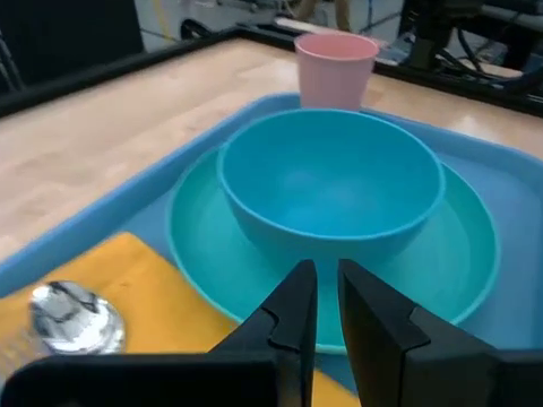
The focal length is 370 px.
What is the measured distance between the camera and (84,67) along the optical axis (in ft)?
7.974

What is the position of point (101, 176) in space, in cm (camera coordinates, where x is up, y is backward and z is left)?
(2.7, -38.6, 17.5)

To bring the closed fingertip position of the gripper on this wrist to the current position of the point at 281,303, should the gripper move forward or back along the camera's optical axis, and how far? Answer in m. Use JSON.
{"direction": "back", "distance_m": 0.032}

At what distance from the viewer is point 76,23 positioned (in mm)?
2290

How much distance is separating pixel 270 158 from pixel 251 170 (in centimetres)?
2.2

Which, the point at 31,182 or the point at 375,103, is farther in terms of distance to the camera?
the point at 375,103

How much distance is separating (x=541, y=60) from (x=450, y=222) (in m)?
0.650

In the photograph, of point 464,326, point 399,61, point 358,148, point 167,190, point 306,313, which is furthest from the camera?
point 399,61

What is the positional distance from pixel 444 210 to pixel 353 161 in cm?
9.2

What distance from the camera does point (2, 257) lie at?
0.300 m

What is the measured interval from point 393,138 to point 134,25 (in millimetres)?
2863

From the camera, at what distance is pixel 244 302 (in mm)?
249

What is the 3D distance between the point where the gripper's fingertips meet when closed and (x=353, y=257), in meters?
0.105

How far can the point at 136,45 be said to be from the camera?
8.939 ft

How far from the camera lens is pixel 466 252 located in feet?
0.912

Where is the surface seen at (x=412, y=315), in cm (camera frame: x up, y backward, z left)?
(-2.1, -6.8, -2.7)

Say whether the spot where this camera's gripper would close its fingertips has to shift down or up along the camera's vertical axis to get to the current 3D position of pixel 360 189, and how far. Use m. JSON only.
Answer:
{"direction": "up", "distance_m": 0.032}

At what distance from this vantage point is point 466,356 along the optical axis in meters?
0.041

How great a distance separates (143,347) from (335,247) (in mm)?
134

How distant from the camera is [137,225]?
32.5 cm

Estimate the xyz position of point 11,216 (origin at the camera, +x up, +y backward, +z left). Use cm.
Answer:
(-1.2, -33.8, 23.3)

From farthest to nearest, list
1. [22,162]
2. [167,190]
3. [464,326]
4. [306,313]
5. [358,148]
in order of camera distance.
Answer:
[22,162] → [167,190] → [358,148] → [464,326] → [306,313]

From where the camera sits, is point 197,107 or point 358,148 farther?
point 197,107

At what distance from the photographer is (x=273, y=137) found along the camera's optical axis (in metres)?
0.297

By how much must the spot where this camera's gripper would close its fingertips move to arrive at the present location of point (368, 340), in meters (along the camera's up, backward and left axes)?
(-0.009, 0.033, -0.005)

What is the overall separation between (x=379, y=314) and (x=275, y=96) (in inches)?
17.29

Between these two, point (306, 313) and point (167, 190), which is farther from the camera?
point (167, 190)
